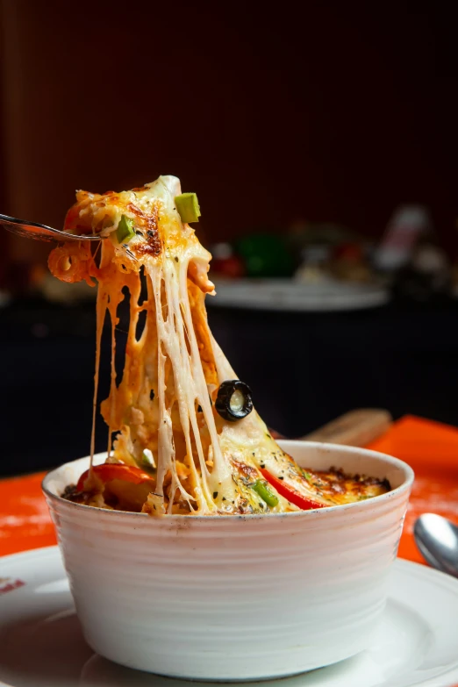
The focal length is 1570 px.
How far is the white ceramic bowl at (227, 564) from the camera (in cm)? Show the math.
Edge pixels: (50, 516), (414, 481)
Real span ≈ 13.1 cm
Apparent span = √((414 - 50)² + (516 - 481)²) = 366 px
Depth = focal length × real span / apparent span = 1570 × 13.1 / 366 = 56.2 cm
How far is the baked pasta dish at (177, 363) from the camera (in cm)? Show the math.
Edge pixels: (75, 489), (387, 489)
Real span ≈ 11.8 cm
Apparent span = 387 - 75 = 312 px
Depth = focal length × real span / apparent span = 1570 × 11.8 / 312 = 59.4 cm
